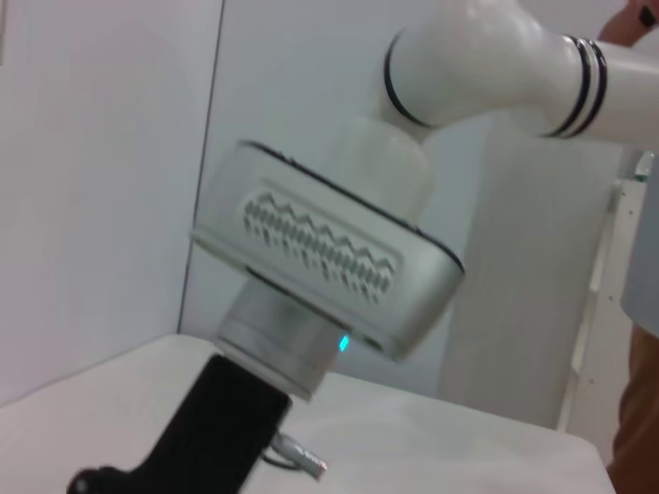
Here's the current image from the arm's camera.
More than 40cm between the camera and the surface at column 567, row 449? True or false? true
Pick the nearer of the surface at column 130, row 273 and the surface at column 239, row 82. the surface at column 130, row 273
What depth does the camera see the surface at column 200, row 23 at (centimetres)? 83.4cm
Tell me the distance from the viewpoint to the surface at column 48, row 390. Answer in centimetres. 66.3cm
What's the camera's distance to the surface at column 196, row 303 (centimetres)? 92.6cm
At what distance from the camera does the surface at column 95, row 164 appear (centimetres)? 66.7cm
